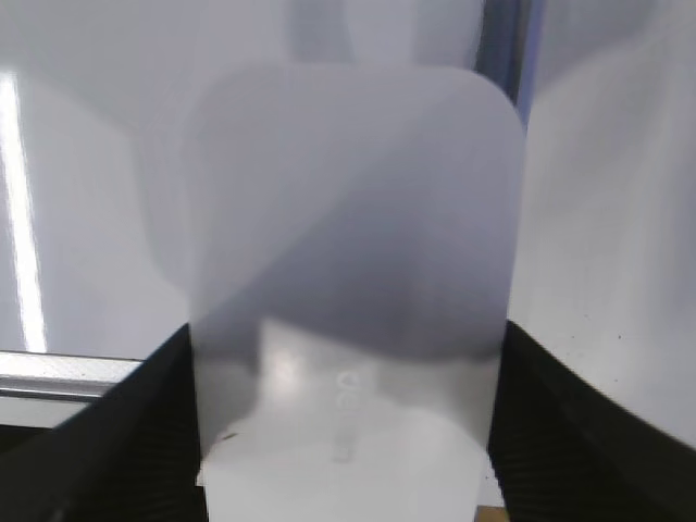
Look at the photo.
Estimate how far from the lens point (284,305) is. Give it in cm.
Maybe 10.0 cm.
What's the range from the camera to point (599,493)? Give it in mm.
Somewhere near 68 mm.
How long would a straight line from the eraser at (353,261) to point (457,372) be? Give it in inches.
About 1.2 in.
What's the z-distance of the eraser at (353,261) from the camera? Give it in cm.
Estimated at 9.8 cm.
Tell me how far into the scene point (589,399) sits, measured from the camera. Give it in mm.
85 mm, roughly.
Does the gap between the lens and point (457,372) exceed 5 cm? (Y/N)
Y
